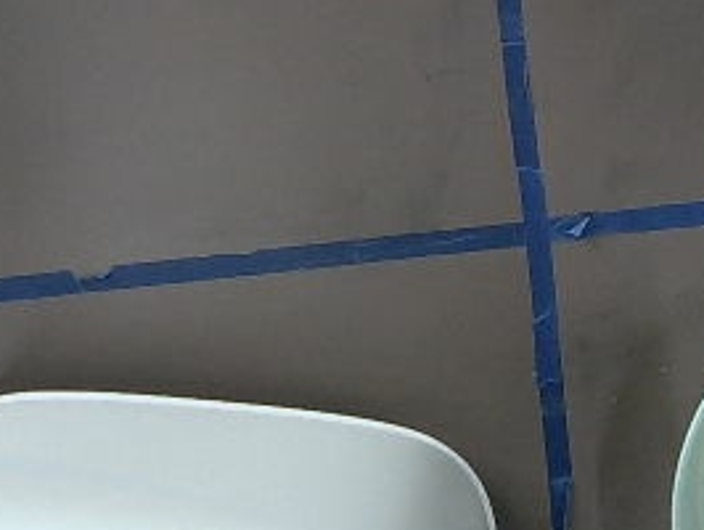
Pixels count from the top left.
Q: Depth to the spot at 562,141, please. Answer in centimetres. No need to be exact. Digits only.
A: 49
Q: What's the camera depth reading for the spot at 398,454 (centimetres)? No need to be exact. Digits only.
A: 48
Q: The spot at 644,157 — depth (centimetres)? No need to be exact. Digits only.
A: 49
Q: Would you say the spot at 17,361 sits under 20 cm away from the camera? Return a boolean.
A: false
Q: Estimate how far from the lens the spot at 6,155 is. Answer in centimetres. No need to be exact. Digits only.
A: 52
Q: i need the depth for the spot at 3,117
Answer in centimetres. No need to be exact. Digits only.
A: 52
Q: Give an estimate of the distance between the spot at 644,157 and the spot at 348,62. Answer in centimetres. No need to be exact. Digits only.
A: 13
